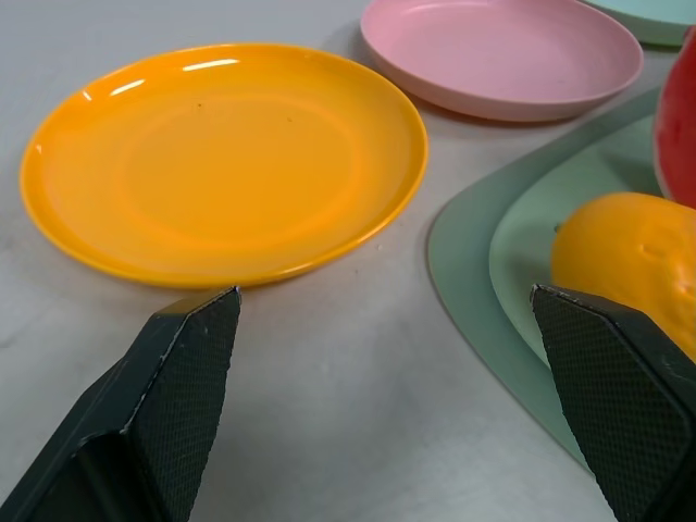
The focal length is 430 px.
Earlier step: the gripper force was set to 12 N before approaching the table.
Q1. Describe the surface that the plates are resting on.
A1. A smooth, light grey surface

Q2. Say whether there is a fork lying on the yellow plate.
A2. No, there is no fork on the yellow plate.

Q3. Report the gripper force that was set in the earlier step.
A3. 12 N

Q4. For this image, determine the depth of pixel column 63, row 311.
A4. The camera is 0.168 m from pixel column 63, row 311.

Q5. Depth reading at the point at column 636, row 266?
A5. Maybe 0.132 m.

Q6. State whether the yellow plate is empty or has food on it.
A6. Empty

